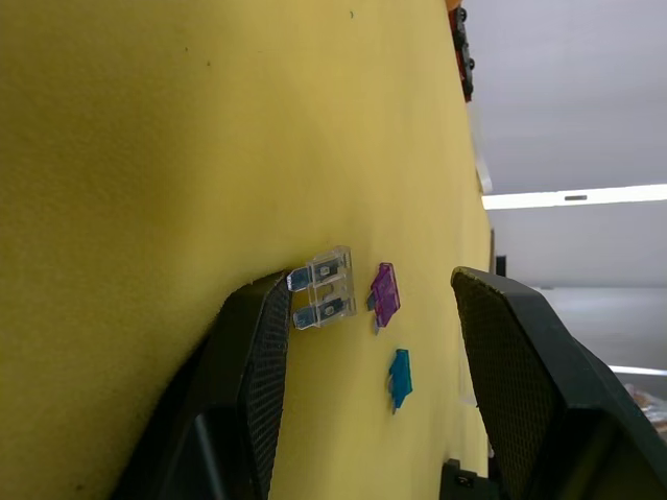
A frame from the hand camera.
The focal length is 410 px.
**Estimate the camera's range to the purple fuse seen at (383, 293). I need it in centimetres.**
~15 cm

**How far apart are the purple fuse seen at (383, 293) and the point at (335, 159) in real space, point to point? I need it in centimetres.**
~5 cm

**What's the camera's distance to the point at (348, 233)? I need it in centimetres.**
~13 cm

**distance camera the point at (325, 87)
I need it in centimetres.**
~12 cm

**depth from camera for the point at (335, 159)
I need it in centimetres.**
~12 cm

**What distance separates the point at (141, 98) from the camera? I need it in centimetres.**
~6 cm

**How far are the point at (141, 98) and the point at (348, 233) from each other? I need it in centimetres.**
~8 cm

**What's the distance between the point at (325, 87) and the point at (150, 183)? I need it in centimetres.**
~7 cm

